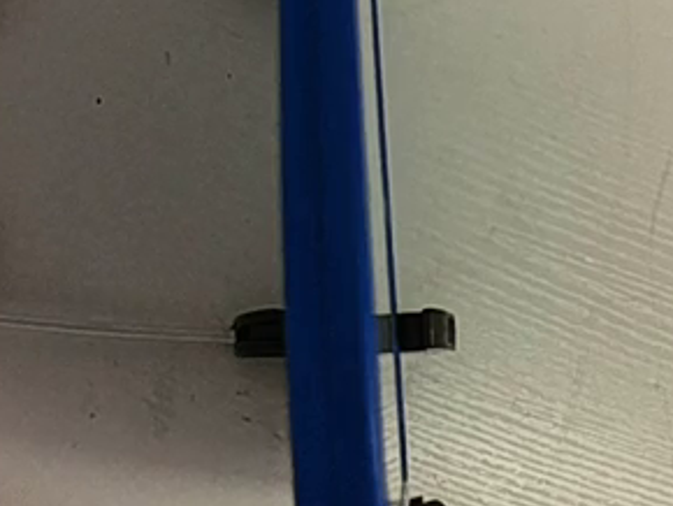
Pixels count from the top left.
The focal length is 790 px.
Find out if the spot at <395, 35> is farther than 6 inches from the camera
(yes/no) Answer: yes
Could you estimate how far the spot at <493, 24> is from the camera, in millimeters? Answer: 316 millimeters
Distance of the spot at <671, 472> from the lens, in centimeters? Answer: 28.4 centimeters
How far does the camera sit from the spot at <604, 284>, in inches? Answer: 11.7 inches
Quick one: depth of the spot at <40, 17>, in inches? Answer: 10.9 inches
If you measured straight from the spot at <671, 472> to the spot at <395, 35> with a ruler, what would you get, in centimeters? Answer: 20.6 centimeters
